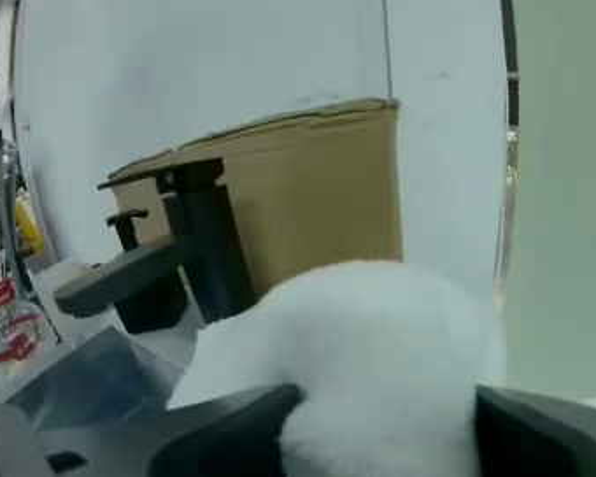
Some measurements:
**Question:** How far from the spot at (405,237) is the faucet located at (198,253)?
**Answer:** Best guess: 18.4 cm.

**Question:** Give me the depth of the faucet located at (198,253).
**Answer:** I'd estimate 23.9 cm.

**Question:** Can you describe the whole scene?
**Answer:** Dark gripper fingers reach in from the bottom edge, with a fluffy white item between them. Behind it, a black faucet stands in front of a brown cardboard piece leaning against a pale wall. On the left there is some clutter, including something clear with red parts.

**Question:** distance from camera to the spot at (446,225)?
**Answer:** 19.8 cm from the camera.

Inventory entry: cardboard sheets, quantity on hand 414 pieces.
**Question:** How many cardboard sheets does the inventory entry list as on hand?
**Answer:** The entry lists 414 pieces on hand.

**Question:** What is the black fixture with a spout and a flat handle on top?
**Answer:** A faucet.

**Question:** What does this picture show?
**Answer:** It shows a robot gripper's view of something white and fluffy between its fingers, with a black faucet and a piece of brown cardboard behind it.

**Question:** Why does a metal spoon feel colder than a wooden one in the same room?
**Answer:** Metal conducts heat away from your hand faster than wood does.

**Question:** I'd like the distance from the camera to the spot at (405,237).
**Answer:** Somewhere near 22.1 cm.

